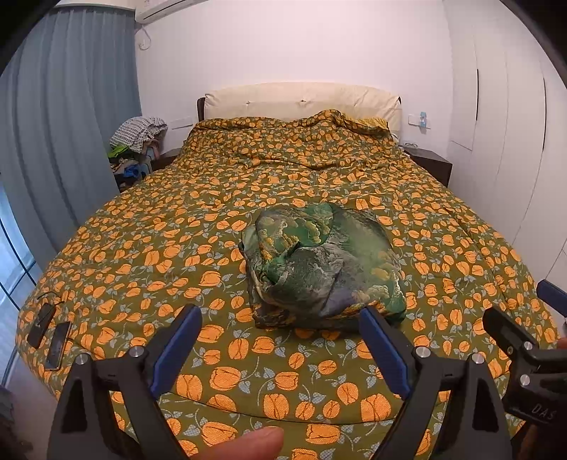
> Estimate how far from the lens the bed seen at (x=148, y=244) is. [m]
0.564 m.
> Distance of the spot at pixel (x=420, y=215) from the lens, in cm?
63.7 cm.
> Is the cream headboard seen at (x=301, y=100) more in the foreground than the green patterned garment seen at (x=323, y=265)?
No.
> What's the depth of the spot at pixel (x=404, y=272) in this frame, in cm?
44.4 cm.
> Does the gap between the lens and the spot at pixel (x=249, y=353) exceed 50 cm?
No.
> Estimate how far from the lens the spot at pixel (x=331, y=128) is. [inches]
51.5 in.
